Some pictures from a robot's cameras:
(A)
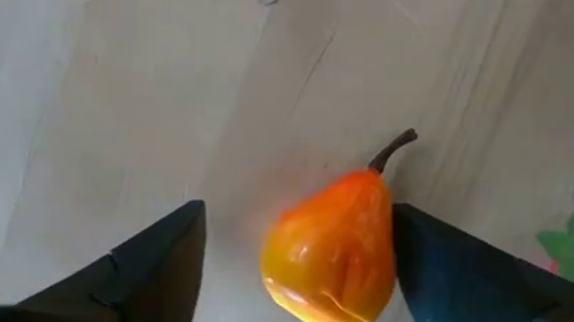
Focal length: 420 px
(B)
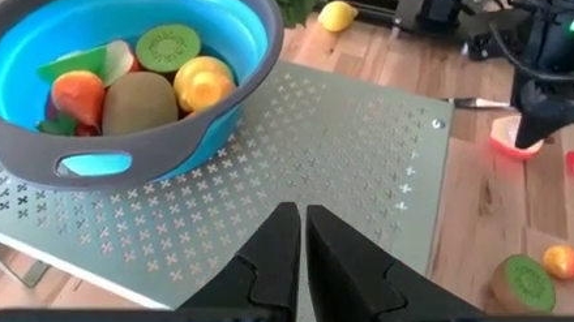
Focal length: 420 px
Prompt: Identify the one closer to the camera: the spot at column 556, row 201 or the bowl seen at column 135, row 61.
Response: The bowl seen at column 135, row 61.

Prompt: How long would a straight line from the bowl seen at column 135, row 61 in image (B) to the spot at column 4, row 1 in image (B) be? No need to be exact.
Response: Estimated: 93 millimetres.

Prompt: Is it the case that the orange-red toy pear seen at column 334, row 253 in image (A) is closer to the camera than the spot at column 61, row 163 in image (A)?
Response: Yes

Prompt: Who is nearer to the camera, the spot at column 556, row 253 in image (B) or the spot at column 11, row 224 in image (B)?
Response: The spot at column 11, row 224 in image (B) is nearer the lens.

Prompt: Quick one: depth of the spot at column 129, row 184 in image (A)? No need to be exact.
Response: The depth is 109 millimetres.

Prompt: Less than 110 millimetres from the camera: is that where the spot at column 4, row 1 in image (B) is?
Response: No

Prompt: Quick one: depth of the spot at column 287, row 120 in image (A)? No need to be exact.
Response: Estimated at 111 millimetres.

